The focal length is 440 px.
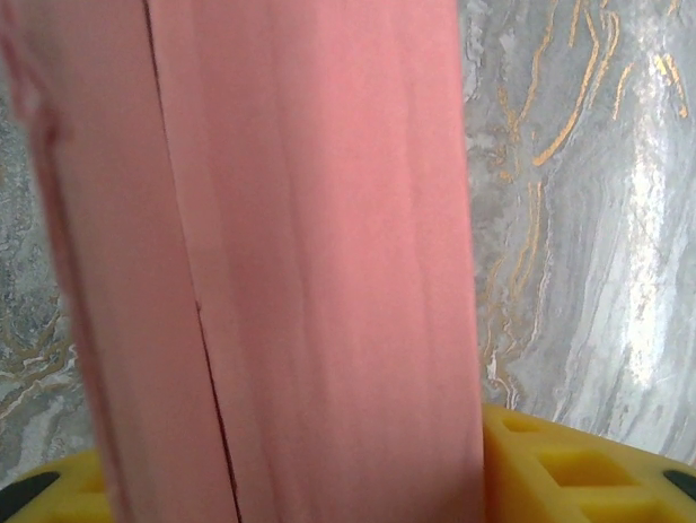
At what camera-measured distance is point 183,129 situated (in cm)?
5.4

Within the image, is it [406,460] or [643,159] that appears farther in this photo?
[643,159]

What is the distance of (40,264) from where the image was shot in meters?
0.180

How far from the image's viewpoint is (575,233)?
0.516ft

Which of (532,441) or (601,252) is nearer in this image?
(532,441)

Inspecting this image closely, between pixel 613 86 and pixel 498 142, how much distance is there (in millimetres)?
41

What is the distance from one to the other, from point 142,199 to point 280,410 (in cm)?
3.3

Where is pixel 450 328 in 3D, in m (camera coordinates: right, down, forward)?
(0.014, 0.009, 0.061)

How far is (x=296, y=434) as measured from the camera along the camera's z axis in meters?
0.061

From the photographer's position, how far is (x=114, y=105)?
52 mm

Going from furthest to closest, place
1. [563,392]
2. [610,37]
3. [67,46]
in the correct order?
[563,392]
[610,37]
[67,46]

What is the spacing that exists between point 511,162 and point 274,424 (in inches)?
5.10

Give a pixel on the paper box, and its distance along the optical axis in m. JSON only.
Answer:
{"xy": [301, 253], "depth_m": 0.057}

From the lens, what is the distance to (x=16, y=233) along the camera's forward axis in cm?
17.8

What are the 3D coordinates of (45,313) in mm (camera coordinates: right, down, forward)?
(-126, 22, 183)

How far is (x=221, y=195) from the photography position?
0.183ft

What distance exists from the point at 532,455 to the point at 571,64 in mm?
134

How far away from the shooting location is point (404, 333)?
0.197ft
